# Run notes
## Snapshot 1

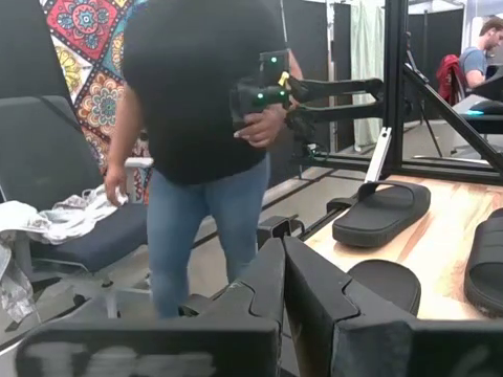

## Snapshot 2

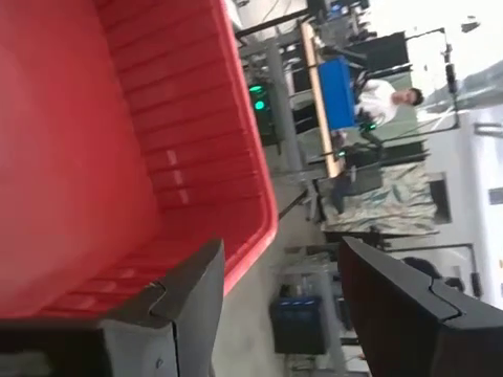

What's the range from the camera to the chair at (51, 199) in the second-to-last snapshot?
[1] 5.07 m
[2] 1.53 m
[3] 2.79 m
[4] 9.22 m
2
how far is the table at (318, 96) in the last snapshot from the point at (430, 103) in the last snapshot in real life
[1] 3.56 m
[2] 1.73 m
2
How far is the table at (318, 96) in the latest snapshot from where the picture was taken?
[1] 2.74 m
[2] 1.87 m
1
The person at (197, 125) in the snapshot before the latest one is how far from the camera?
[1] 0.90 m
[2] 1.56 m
1
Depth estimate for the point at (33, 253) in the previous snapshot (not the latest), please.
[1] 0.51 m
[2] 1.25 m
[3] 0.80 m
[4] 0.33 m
2
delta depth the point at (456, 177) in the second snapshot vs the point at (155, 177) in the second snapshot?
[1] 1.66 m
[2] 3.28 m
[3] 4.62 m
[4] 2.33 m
2
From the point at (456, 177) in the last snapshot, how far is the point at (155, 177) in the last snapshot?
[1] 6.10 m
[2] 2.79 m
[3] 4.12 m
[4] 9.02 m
3
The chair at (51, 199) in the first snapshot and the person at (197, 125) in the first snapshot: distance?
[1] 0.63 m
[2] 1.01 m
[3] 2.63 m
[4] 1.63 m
2
